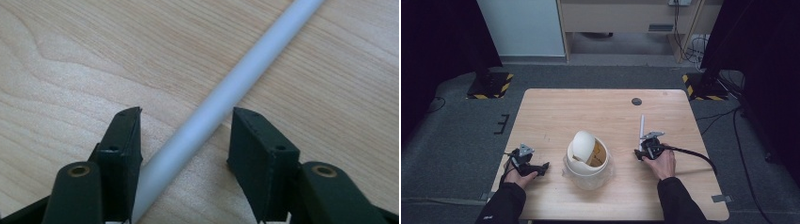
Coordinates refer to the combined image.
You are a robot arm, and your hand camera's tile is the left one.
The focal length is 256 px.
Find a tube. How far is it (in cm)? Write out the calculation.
Position in the image: (244, 70)
Edges: (223, 81), (242, 98)
Span in the image = sqrt((242 - 223)^2 + (98 - 81)^2) = 25 px
Actual span: about 1.1 cm
Distance from the camera = focal length * actual span / span in the image = 256 * 1.1 / 25 = 11.3 cm
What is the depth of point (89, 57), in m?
0.13
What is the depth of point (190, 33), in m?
0.13
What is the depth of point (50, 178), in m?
0.11
